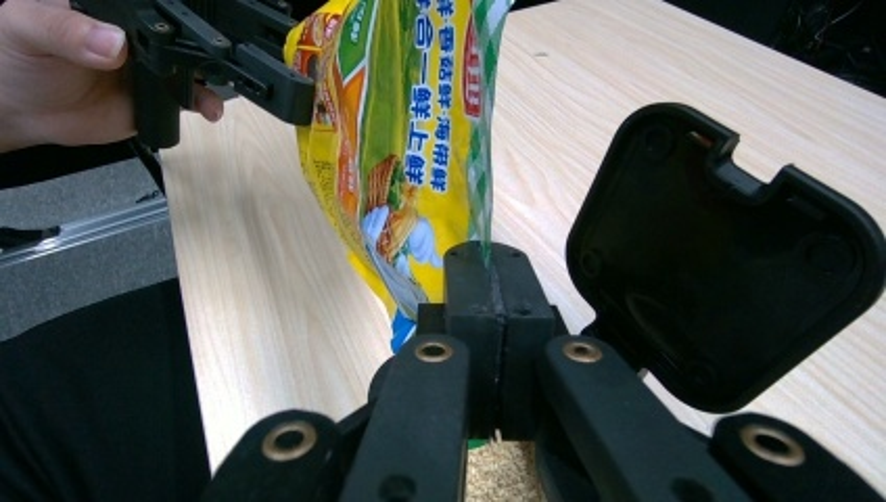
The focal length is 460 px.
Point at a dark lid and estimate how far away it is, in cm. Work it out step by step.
Location: (728, 266)
Edges: (587, 195), (830, 338)
Apparent span = √((830 - 587)² + (338 - 195)²) = 282 px
True span ≈ 7.4 cm
Distance from the camera = focal length · true span / apparent span = 460 · 7.4 / 282 = 12.1 cm
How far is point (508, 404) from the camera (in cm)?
8.0
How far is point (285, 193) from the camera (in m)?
0.345
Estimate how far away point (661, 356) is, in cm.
14.2
